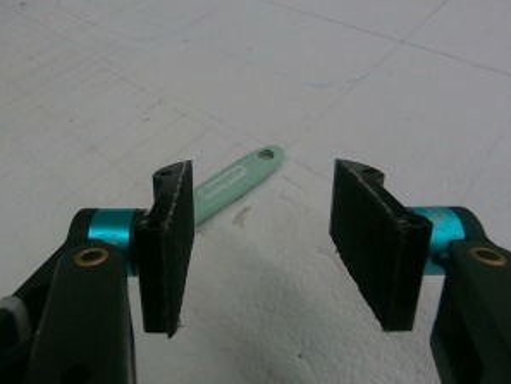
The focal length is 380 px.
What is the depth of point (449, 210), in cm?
7.9
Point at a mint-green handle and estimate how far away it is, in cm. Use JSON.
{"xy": [240, 178], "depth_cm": 16.3}
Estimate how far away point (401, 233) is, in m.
0.069
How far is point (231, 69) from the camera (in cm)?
23.0
